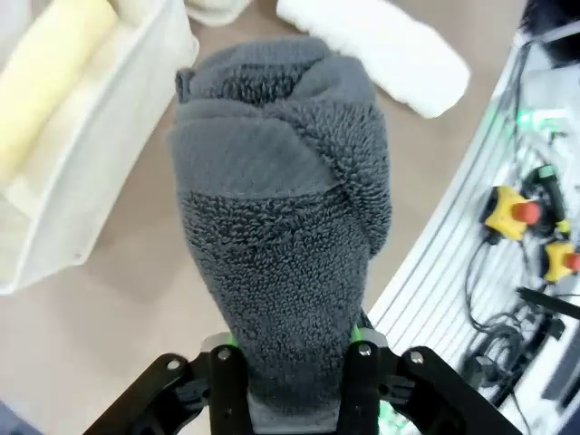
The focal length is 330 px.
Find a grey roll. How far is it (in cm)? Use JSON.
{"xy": [281, 245], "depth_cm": 8.7}
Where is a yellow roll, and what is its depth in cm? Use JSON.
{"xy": [45, 82], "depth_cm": 23.5}
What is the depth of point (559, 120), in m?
0.485
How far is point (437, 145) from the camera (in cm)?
36.4
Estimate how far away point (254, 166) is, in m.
0.079
